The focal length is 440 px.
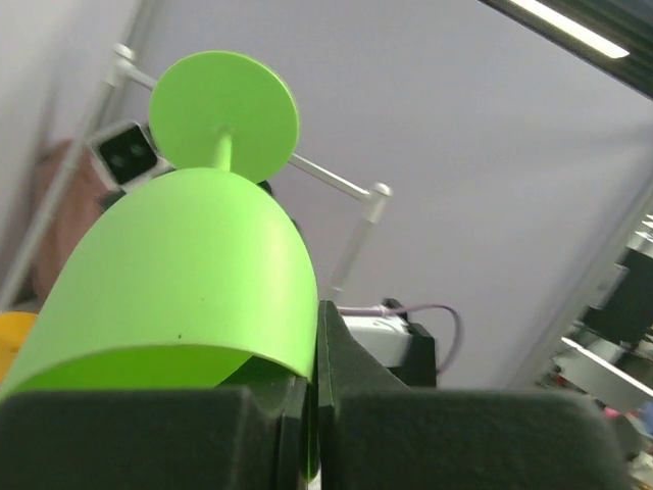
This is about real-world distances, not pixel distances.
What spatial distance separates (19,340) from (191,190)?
315 millimetres

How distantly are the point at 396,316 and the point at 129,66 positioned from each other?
58.0 cm

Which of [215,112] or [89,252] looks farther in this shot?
[215,112]

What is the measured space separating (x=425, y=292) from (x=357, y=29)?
1.813 feet

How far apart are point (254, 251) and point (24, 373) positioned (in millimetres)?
53

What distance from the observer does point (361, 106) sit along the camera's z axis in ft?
2.873

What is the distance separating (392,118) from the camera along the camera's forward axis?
880 millimetres

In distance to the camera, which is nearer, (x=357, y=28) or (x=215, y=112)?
(x=215, y=112)

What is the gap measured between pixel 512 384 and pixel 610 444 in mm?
1074

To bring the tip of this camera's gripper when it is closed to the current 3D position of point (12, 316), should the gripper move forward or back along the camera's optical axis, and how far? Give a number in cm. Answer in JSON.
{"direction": "forward", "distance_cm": 20.2}

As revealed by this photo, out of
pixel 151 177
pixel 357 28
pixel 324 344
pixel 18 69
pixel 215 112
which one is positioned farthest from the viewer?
pixel 357 28

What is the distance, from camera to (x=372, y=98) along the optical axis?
872 mm

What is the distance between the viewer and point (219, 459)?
0.031 meters

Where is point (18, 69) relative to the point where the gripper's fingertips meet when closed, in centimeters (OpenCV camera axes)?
(-45.7, -28.2, 49.8)

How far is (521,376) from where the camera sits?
3.194ft

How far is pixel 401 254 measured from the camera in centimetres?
93.8

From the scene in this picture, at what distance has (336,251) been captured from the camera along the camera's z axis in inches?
36.27

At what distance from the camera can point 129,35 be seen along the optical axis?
84.9 cm

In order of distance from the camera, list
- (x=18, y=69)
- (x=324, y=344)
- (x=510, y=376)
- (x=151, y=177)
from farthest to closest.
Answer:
(x=510, y=376)
(x=18, y=69)
(x=151, y=177)
(x=324, y=344)

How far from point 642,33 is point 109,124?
383.4cm

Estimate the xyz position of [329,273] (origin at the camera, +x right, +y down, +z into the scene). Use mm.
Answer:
(5, 59, 927)

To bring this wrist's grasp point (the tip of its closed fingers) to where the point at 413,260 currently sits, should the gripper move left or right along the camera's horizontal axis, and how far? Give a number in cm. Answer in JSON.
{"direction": "right", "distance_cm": 19.0}

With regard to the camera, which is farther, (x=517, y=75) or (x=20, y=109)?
(x=517, y=75)

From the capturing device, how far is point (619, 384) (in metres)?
1.122

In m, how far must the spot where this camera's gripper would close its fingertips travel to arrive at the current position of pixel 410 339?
0.389

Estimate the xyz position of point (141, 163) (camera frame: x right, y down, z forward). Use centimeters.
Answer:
(-15.7, -6.9, 37.0)

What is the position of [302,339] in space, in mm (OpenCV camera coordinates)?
(-5, 22, 100)
